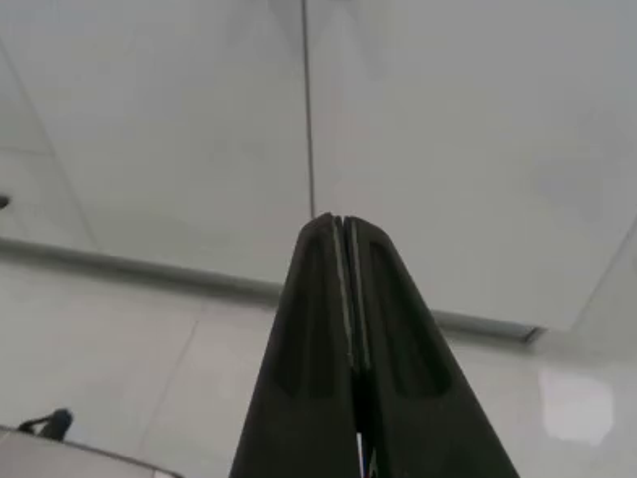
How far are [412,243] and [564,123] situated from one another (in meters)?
0.256

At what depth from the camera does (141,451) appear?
0.797 metres

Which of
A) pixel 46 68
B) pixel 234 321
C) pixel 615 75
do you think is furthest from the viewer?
pixel 234 321

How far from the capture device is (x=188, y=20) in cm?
57.4

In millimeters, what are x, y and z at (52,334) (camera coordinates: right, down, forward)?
(-489, 175, 949)

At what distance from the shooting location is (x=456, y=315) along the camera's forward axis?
90.2 centimetres

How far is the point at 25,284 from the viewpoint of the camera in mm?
1030

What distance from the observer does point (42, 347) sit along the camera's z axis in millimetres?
932

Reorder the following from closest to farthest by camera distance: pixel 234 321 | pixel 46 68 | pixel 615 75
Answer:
1. pixel 615 75
2. pixel 46 68
3. pixel 234 321

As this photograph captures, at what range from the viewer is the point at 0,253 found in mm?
1084

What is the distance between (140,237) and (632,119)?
716mm

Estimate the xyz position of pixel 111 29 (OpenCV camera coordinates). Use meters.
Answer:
(-0.240, -0.242, 0.604)

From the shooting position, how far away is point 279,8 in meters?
0.543

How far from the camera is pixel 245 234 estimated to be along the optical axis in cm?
81.3

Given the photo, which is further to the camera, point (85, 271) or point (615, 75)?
point (85, 271)

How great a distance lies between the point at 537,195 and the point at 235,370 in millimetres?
546

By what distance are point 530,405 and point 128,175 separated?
27.94 inches

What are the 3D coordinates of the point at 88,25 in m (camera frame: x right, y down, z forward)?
(-0.267, -0.249, 0.605)

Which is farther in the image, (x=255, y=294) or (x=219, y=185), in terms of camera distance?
(x=255, y=294)

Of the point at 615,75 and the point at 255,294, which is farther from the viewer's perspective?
the point at 255,294

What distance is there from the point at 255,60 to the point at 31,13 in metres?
0.275

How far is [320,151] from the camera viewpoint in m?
0.665

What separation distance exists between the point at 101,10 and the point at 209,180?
0.825ft
